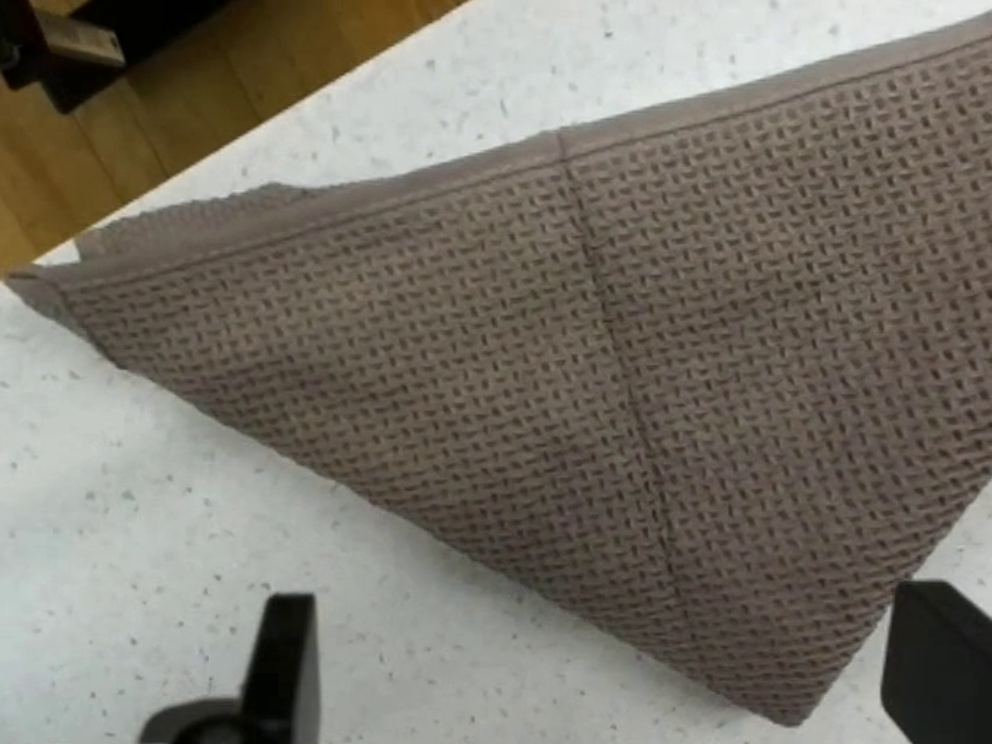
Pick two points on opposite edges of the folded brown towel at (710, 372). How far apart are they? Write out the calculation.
Actual span ≈ 17.5 cm
Edges: (646, 109), (796, 725)
Span in the image = √((796 − 646)² + (725 − 109)²) = 634 px
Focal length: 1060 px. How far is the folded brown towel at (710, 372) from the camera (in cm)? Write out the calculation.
Distance from the camera = focal length × actual span ÷ span in the image = 1060 × 17.5 ÷ 634 = 29.3 cm
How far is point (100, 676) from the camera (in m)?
0.358
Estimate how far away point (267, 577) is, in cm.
34.0
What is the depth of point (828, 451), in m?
0.278
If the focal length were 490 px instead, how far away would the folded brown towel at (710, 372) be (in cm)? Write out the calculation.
Distance from the camera = focal length × actual span ÷ span in the image = 490 × 17.5 ÷ 634 = 13.5 cm
